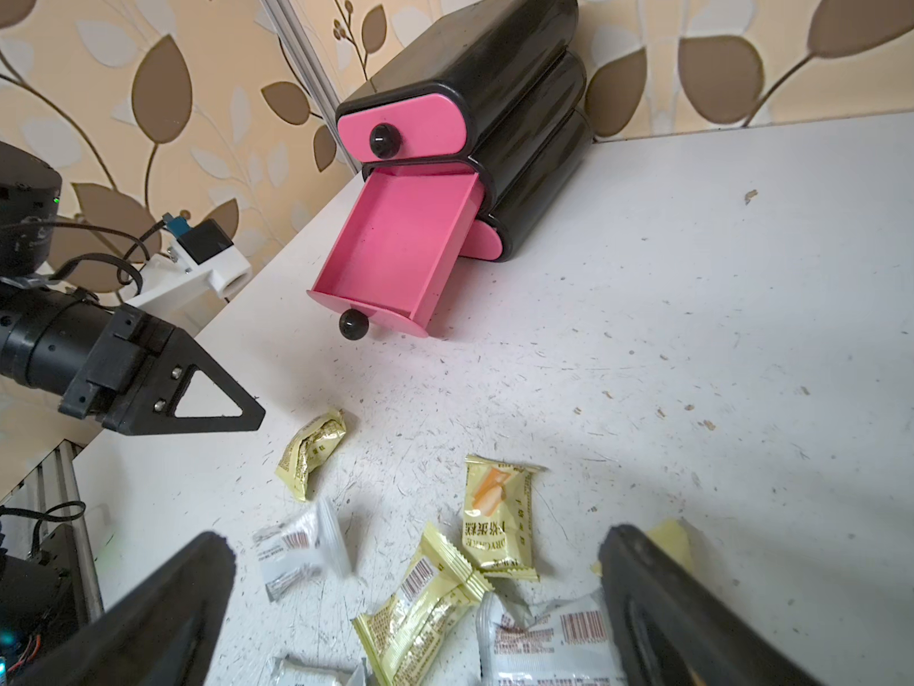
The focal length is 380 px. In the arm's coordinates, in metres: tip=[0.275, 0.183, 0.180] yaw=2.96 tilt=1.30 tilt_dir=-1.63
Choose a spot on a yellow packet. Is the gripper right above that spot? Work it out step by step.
Yellow packet: pixel (310, 449)
Going straight down, the gripper lands at: (538, 664)
Offset right in the picture ≈ -0.170 m
Offset up in the picture ≈ 0.155 m
Picture right, in the arm's axes = (cos(yaw), sin(yaw)) = (cos(2.96), sin(2.96)) = (-0.984, 0.181)
Picture up, in the arm's axes = (-sin(yaw), cos(yaw)) = (-0.181, -0.984)
Move = offset right × picture right + offset up × picture up = -0.170 × (-0.984, 0.181) + 0.155 × (-0.181, -0.984) = (0.139, -0.183) m
Goal = tip + move = (0.275, 0.183) + (0.139, -0.183) = (0.414, 0.000) m
Distance to move = √(0.139² + (-0.183)²) = 0.230 m
Lined up (within 0.02 m)? 0.230 ≥ 0.02, so no
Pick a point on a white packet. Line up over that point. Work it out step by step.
White packet: pixel (299, 549)
Going straight down, the gripper lands at: (538, 664)
Offset right in the picture ≈ -0.178 m
Offset up in the picture ≈ 0.081 m
Picture right, in the arm's axes = (cos(yaw), sin(yaw)) = (cos(2.96), sin(2.96)) = (-0.984, 0.181)
Picture up, in the arm's axes = (-sin(yaw), cos(yaw)) = (-0.181, -0.984)
Move = offset right × picture right + offset up × picture up = -0.178 × (-0.984, 0.181) + 0.081 × (-0.181, -0.984) = (0.160, -0.112) m
Goal = tip + move = (0.275, 0.183) + (0.160, -0.112) = (0.435, 0.071) m
Distance to move = √(0.160² + (-0.112)²) = 0.195 m
Lined up to begin with (within 0.02 m)? 0.195 ≥ 0.02, so no
